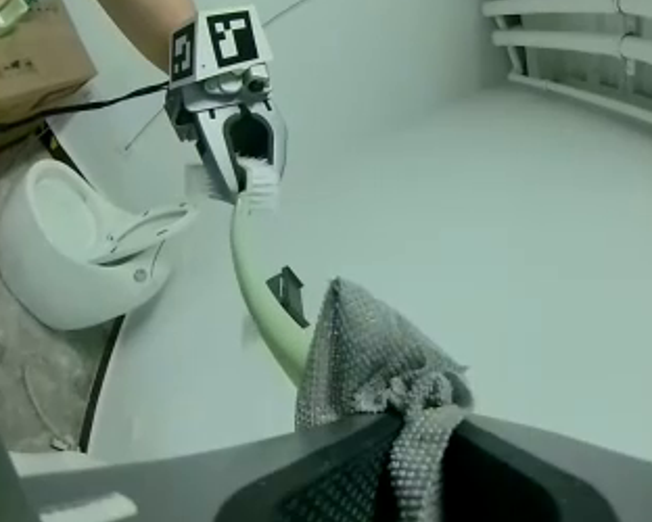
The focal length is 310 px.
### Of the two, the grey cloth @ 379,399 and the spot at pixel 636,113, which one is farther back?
the spot at pixel 636,113

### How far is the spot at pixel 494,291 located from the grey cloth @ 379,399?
69.4 centimeters

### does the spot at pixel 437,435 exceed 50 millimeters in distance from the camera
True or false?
true

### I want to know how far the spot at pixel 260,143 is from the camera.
37.8 centimeters

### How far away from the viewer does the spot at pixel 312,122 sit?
166.6 centimeters

